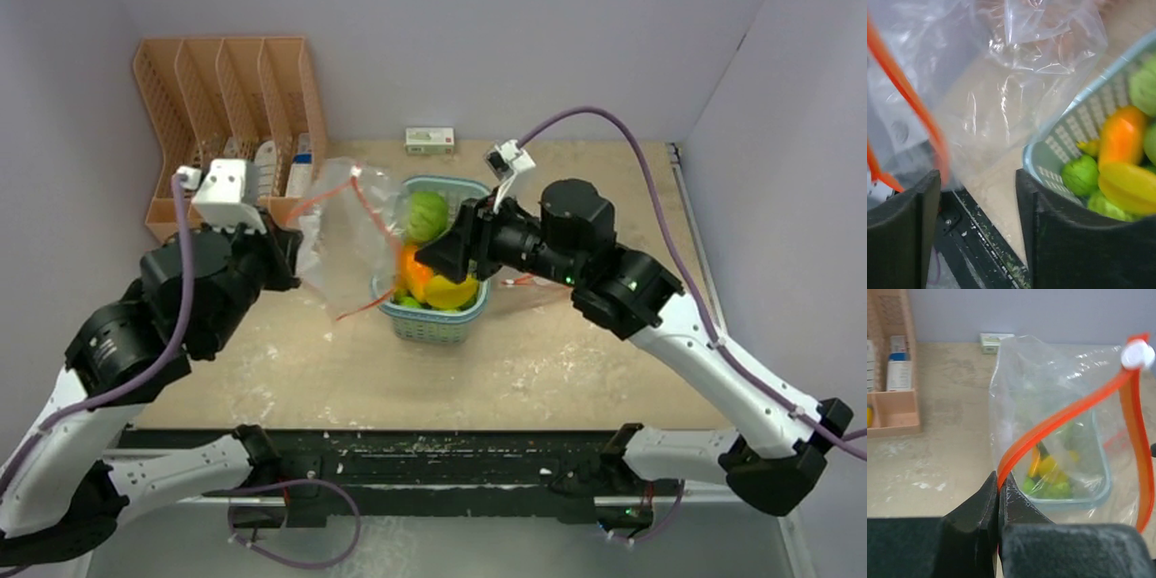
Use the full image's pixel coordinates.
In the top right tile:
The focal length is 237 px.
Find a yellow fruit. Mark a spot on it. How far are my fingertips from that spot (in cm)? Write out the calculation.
Where the fingertips would meet: pixel (977, 172), depth ~ 15.0 cm
Yellow fruit: pixel (1132, 186), depth ~ 30.7 cm
Ahead = object depth - fingertip depth = 30.7 - 15.0 = 15.7 cm
Right of the fingertips ~ 20.2 cm
Down from the fingertips ~ 3.6 cm
Straight-line distance = sqrt(ahead**2 + right**2 + down**2) = sqrt(15.7**2 + 20.2**2 + 3.6**2) = 25.8 cm
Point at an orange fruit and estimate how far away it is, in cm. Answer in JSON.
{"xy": [1121, 135], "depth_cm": 36.1}
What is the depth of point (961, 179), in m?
0.614
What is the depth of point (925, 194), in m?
0.101
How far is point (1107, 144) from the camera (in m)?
0.372
